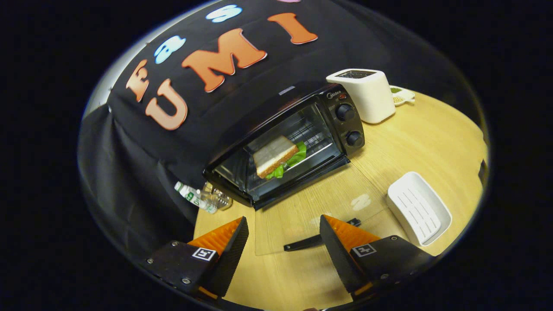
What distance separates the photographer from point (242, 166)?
1.233 ft

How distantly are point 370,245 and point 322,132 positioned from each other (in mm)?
309

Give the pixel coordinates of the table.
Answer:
(432,143)

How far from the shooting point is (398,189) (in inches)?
6.22

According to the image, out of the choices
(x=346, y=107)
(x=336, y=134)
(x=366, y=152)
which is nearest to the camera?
(x=346, y=107)

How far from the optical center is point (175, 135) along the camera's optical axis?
0.680 metres

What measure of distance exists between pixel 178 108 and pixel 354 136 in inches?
32.57

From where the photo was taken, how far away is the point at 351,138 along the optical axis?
0.842 ft

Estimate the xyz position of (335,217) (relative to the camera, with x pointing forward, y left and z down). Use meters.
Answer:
(0.233, -0.103, 0.120)

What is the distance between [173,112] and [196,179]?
22.38 inches

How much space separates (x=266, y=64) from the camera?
0.511 meters

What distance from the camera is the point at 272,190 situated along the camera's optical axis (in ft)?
1.076

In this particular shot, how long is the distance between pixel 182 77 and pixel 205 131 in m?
0.399

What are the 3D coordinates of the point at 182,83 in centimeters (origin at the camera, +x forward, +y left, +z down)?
(48.5, 51.1, -46.5)

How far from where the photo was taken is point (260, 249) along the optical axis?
0.251 meters

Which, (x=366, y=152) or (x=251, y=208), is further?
(x=251, y=208)

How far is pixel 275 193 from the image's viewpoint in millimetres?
321

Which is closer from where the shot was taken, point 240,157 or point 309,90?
point 309,90
